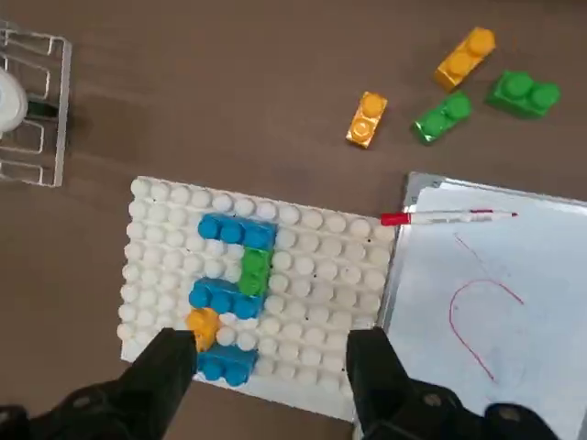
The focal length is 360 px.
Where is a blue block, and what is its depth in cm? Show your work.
Location: (221, 295)
Edges: (191, 289), (263, 306)
Size in pixels = √((263 - 191)² + (306 - 289)²) = 74 px
True size ≈ 9.7 cm
Depth = focal length × true size / size in pixels = 360 × 9.7 / 74 = 47.2 cm
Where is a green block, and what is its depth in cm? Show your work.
Location: (526, 98)
Edges: (495, 83), (552, 106)
Size in pixels = √((552 - 495)² + (106 - 83)²) = 61 px
True size ≈ 6.6 cm
Depth = focal length × true size / size in pixels = 360 × 6.6 / 61 = 39.0 cm
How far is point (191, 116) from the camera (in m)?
0.521
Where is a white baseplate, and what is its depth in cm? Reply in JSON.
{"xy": [331, 257], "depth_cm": 47.7}
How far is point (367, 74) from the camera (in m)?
0.473
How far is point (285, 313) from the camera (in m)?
0.496
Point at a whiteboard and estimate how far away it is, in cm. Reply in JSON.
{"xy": [483, 318], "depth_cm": 45.7}
